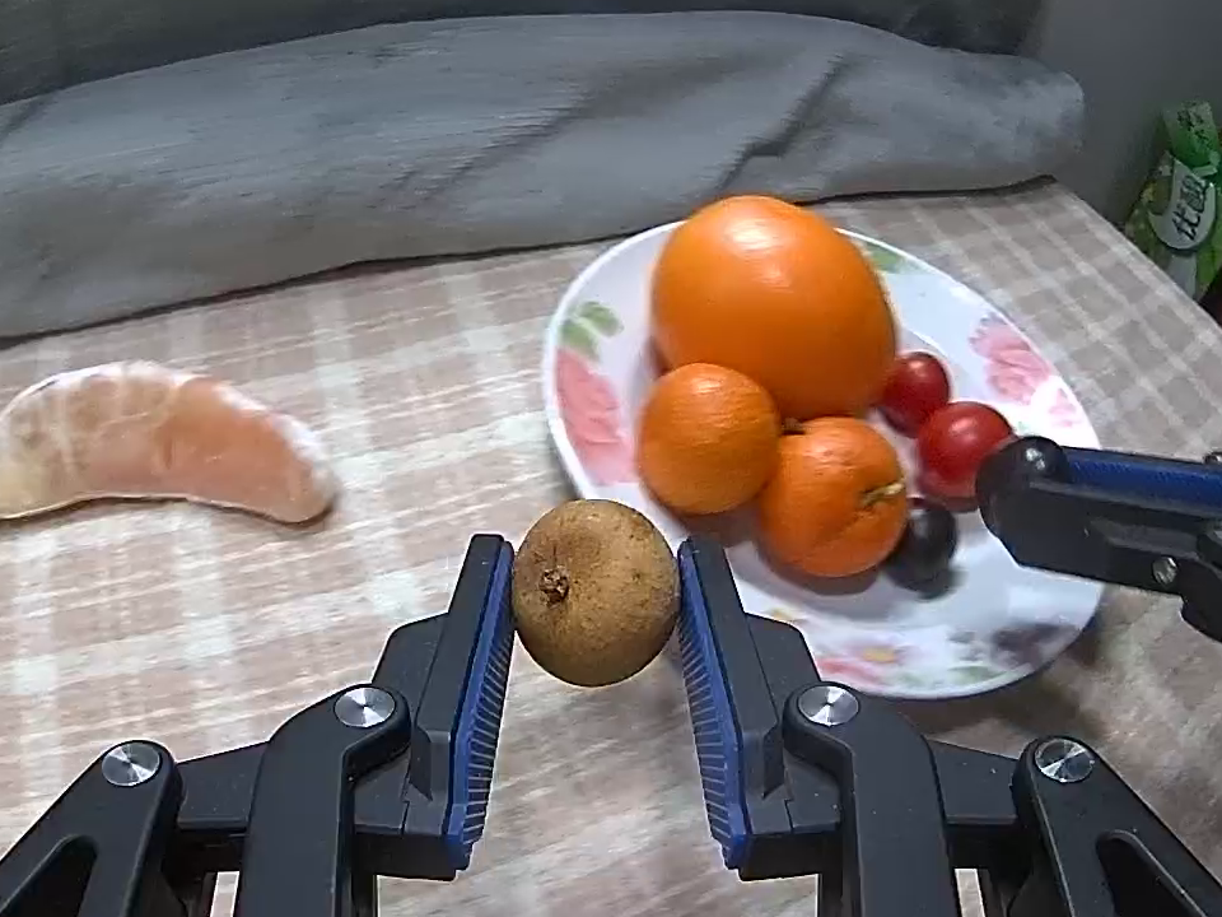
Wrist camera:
Query: Making a collage where they overlap and the real depth order is kept, which of the small round brown fruit located at (593, 569) or the peeled pink pomelo segment located at (126, 426) goes in front?
Result: the small round brown fruit
Query: Suppose a depth-based mist overlay is applied to the picture. Which of the small round brown fruit located at (593, 569) or the peeled pink pomelo segment located at (126, 426) would be hidden less by the mist?
Result: the small round brown fruit
Query: With a horizontal ruler's zero at the left edge of the photo, which has the smaller reading, the small round brown fruit located at (593, 569) or the peeled pink pomelo segment located at (126, 426)?
Result: the peeled pink pomelo segment
Query: Which has less clearance from the photo's bottom edge, the peeled pink pomelo segment located at (126, 426) or the small round brown fruit located at (593, 569)?
Result: the small round brown fruit
Query: With y measured upward from the image's bottom edge, is the y of the small round brown fruit located at (593, 569) less than the y of the peeled pink pomelo segment located at (126, 426)?
Result: yes
Query: Would the peeled pink pomelo segment located at (126, 426) be on the left or right hand side of a person looking over the camera's shoulder?
Result: left
